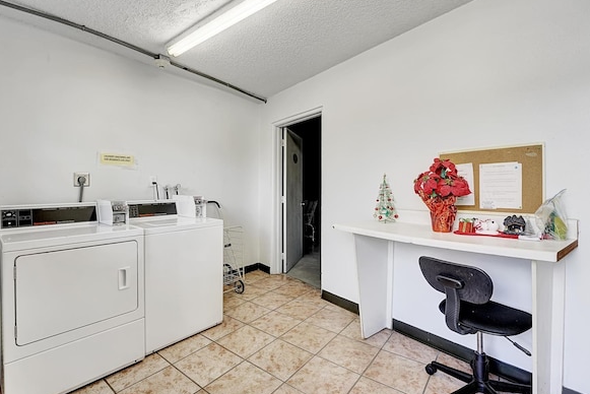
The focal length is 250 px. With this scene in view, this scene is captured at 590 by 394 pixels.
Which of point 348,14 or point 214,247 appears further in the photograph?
point 214,247

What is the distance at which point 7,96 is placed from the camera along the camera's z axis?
1931 millimetres

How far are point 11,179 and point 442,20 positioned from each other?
3.65 m

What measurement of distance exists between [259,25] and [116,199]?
214 centimetres

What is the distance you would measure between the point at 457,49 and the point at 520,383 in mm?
2364

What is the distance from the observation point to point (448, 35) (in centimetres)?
201

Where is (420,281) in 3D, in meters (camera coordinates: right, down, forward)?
(1.05, 0.71, 2.18)

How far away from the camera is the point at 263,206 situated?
3900 millimetres

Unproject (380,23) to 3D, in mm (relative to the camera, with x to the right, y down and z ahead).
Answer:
(708, -1448, 2125)

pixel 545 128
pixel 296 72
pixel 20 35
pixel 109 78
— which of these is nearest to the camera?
pixel 545 128

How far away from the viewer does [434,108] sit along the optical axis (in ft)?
6.84

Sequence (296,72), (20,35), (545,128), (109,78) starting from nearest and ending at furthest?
(545,128) → (20,35) → (109,78) → (296,72)

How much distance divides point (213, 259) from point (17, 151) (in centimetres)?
179

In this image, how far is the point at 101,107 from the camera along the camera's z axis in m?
2.40

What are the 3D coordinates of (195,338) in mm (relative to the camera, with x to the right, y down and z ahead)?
(-868, 1227, 2200)

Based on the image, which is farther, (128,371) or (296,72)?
(296,72)

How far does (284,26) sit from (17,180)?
8.27 feet

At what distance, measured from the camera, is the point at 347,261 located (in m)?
2.76

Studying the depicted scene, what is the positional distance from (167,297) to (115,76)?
2202 mm

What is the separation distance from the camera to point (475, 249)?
1394 millimetres

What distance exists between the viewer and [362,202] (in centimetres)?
259

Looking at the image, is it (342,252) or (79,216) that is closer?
(79,216)

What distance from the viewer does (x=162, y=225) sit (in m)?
2.10
